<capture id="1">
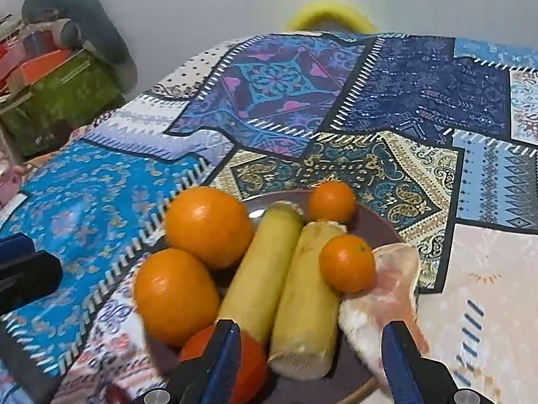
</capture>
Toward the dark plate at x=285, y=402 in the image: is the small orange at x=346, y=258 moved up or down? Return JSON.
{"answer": "down"}
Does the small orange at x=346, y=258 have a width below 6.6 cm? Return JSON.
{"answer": true}
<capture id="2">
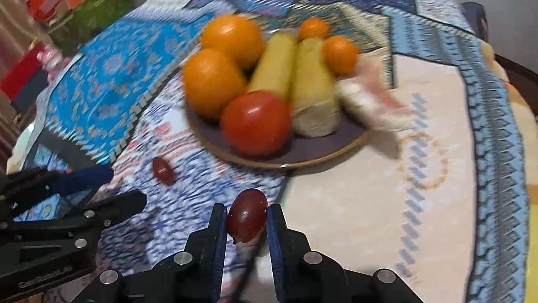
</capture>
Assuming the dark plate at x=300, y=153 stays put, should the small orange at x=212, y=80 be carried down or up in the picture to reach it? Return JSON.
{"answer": "down"}
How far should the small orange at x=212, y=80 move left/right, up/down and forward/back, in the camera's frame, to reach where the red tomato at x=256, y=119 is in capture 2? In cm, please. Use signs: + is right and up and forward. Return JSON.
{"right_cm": 3.2, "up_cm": -3.3, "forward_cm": -2.0}
